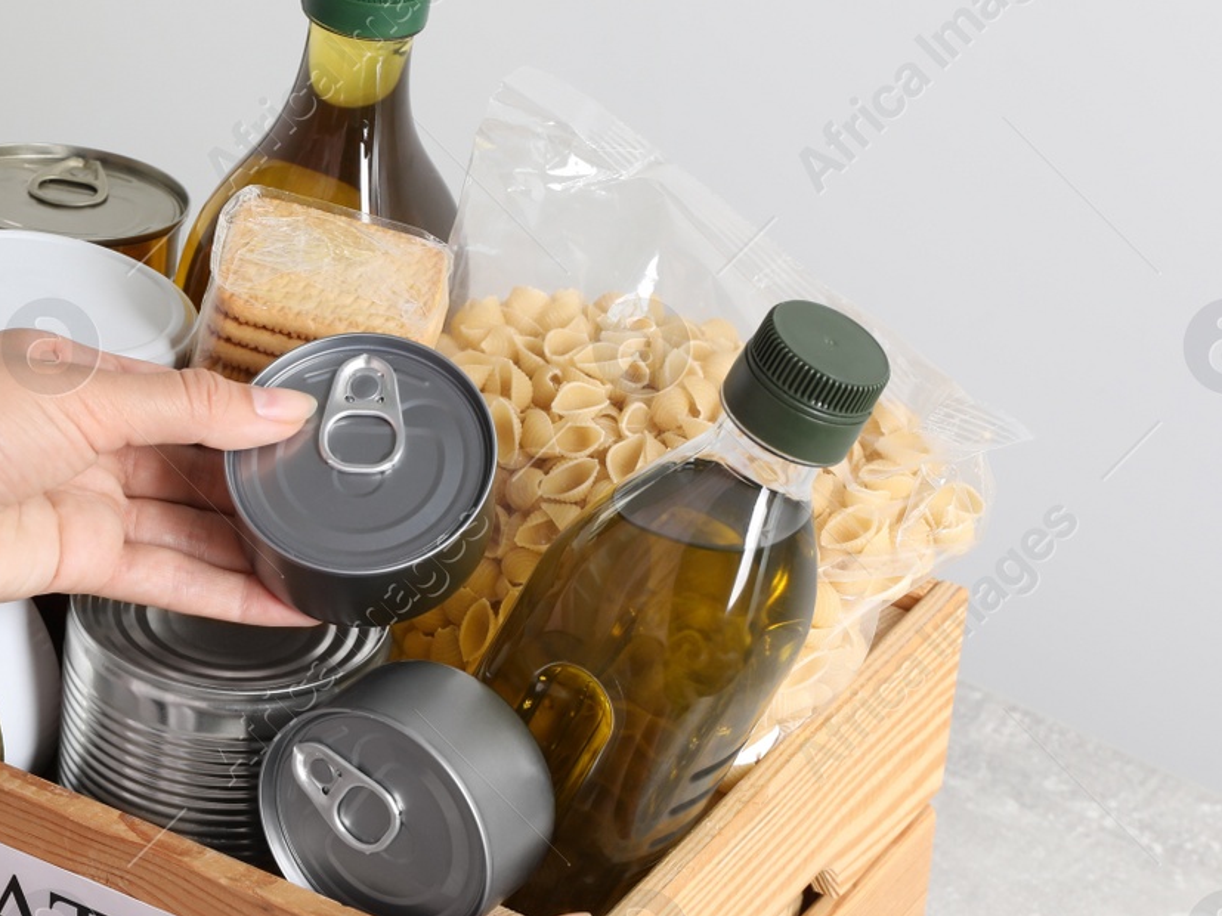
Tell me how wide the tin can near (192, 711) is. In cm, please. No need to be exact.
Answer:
The tin can near (192, 711): about 8 centimetres.
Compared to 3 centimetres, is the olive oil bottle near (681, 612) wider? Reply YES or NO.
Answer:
YES.
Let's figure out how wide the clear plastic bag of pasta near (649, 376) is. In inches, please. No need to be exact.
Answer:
My estimate is 6 inches.
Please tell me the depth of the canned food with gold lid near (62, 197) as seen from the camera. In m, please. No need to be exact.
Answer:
Around 0.91 metres.
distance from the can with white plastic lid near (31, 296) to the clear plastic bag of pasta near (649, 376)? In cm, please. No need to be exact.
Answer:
roughly 16 centimetres
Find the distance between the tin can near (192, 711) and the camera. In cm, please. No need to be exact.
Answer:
78 centimetres, roughly.
